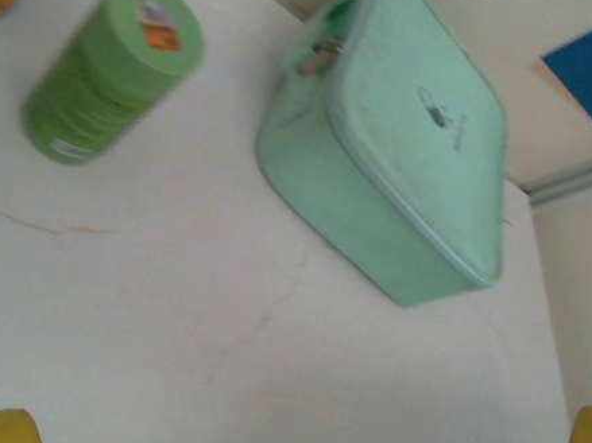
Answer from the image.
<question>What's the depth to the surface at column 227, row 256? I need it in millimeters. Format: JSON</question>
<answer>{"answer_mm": 360}</answer>
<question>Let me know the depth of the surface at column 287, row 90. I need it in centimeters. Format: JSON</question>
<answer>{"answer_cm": 41.8}</answer>
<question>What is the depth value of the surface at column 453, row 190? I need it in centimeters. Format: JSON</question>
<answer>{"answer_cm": 42.9}</answer>
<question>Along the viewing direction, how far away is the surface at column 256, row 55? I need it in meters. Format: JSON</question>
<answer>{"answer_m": 0.453}</answer>
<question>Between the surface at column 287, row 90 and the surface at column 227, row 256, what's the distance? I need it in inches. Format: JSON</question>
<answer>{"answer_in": 5.7}</answer>
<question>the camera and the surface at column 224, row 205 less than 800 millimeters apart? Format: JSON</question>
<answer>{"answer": true}</answer>
